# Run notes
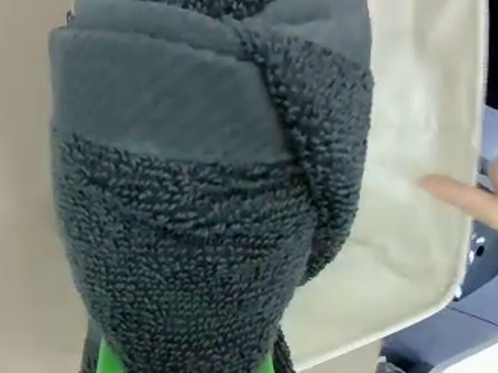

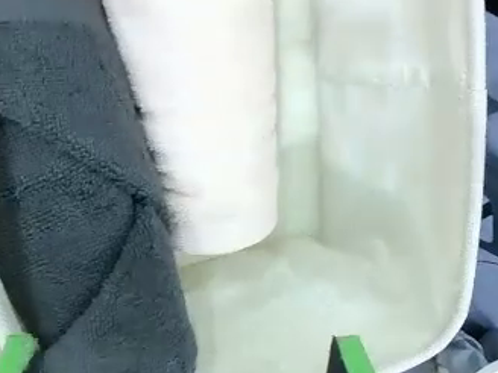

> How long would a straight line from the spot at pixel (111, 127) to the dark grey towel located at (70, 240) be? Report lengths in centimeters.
4.8cm
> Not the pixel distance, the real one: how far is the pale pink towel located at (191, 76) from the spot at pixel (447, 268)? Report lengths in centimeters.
16.2cm
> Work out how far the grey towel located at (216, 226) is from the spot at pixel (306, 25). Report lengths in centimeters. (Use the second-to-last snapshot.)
3.9cm
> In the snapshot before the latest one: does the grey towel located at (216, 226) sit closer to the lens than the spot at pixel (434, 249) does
yes
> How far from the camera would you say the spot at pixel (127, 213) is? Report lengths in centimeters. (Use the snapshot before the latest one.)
9.5cm
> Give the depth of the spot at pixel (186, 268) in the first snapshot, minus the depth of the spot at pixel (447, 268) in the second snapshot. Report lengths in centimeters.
-17.8cm
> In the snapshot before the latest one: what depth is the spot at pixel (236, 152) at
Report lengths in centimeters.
9.2cm
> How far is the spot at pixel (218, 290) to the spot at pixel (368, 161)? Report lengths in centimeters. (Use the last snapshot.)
11.6cm
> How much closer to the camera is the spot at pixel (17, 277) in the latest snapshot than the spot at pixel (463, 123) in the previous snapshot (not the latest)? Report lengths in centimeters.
18.9cm
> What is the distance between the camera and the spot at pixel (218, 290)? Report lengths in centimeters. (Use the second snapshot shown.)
32.6cm
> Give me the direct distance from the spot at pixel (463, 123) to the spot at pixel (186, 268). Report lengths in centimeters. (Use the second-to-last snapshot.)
34.5cm
